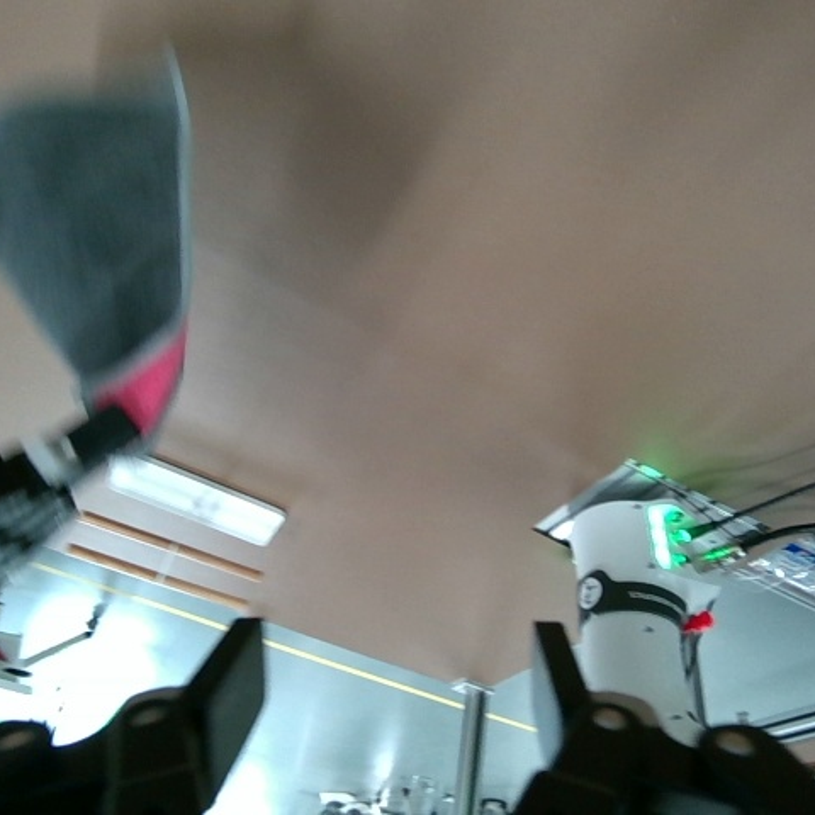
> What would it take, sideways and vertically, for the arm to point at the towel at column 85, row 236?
Left: 7.8 inches, up: 5.3 inches
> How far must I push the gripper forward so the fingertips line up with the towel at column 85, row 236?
9.4 inches
